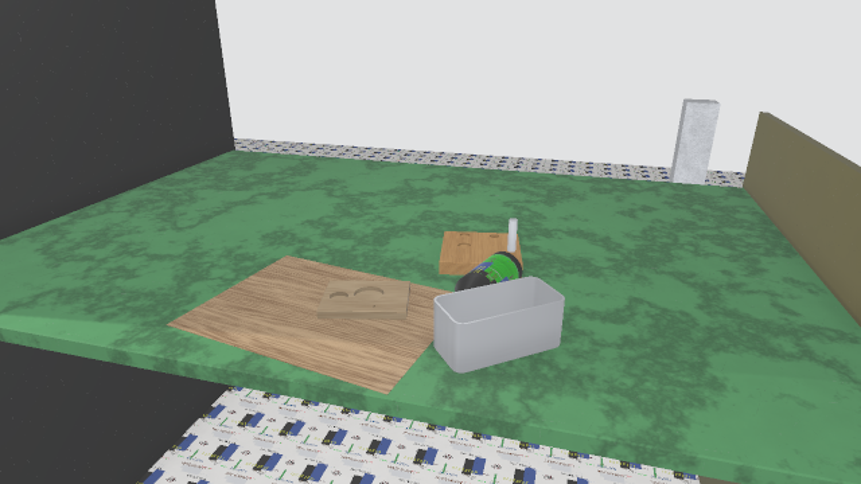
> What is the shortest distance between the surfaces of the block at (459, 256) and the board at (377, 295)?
7.8 centimeters.
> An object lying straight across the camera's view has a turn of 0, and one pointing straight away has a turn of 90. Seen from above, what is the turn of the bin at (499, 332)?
24°.
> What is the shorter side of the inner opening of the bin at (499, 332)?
8.0 centimeters.
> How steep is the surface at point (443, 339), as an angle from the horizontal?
90°.
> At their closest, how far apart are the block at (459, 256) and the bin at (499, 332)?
15.2 centimeters.
